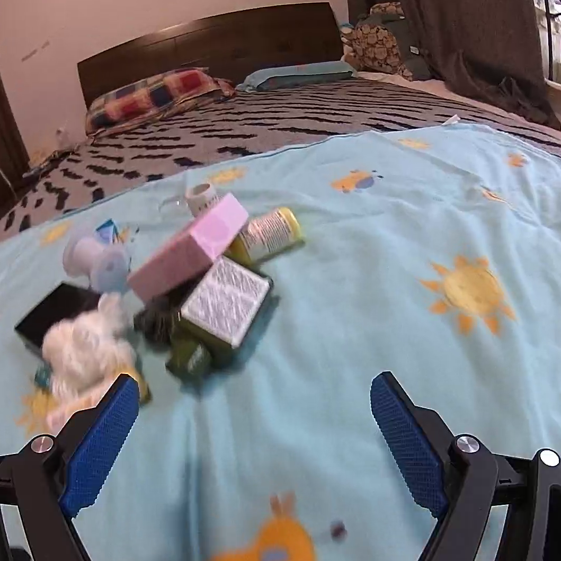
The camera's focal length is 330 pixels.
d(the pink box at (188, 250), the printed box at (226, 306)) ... 0.045 m
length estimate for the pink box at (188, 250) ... 0.102 m
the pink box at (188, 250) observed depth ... 0.198 m
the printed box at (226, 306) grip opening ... 0.039 m
